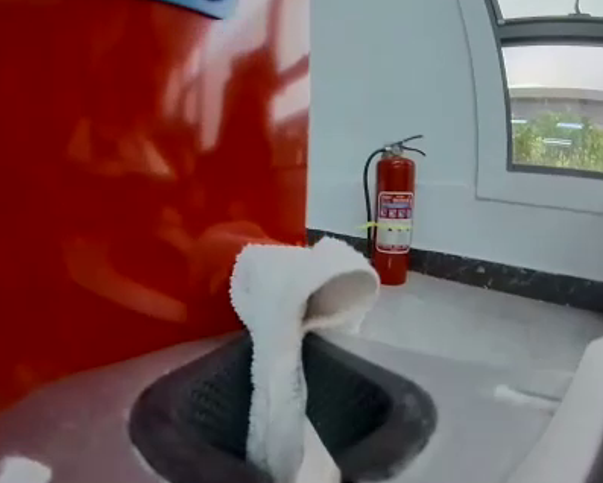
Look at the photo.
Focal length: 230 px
Need the farther of the cloth and the point at (313, 47) from the camera.
point at (313, 47)

Give a pixel on the extinguisher, and its distance along the optical axis in m.
(394, 213), 0.69 m

